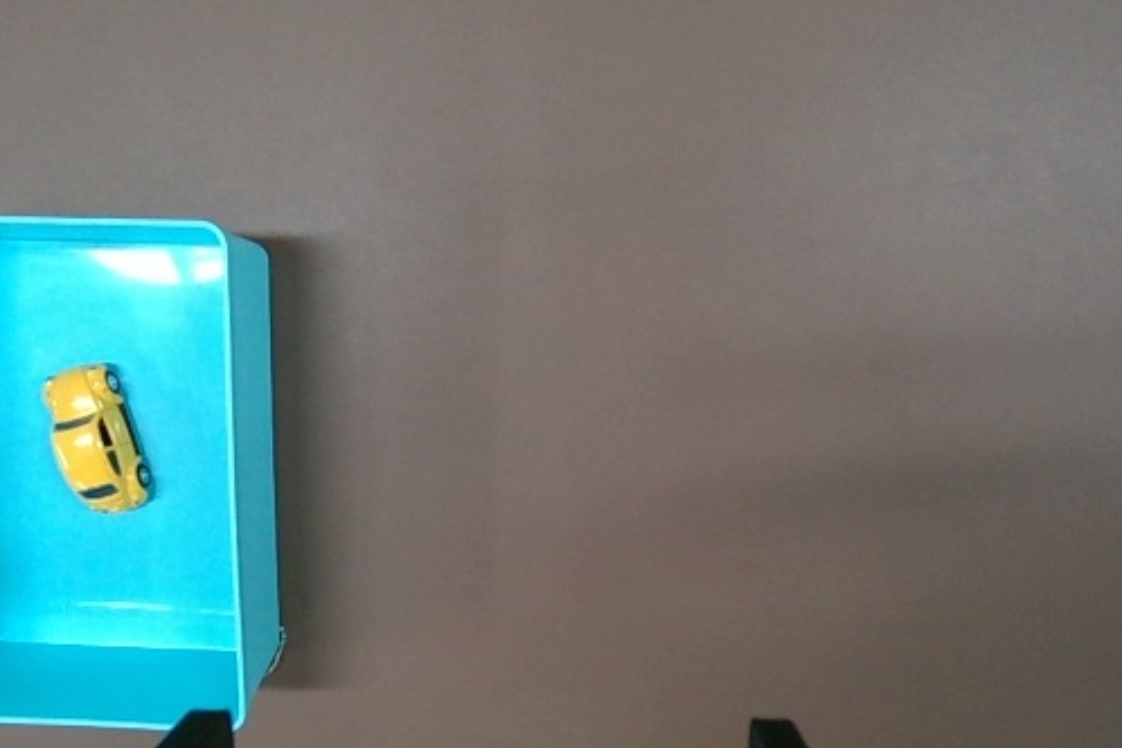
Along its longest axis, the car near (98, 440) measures 10.3 centimetres.
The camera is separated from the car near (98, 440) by 59.4 centimetres.
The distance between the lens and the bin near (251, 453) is 56.9 centimetres.
